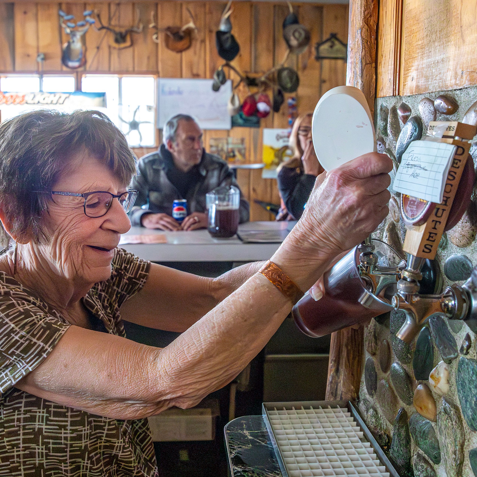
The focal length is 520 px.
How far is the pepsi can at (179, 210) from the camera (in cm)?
276.6
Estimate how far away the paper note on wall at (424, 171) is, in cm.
66.7
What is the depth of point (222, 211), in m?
2.395
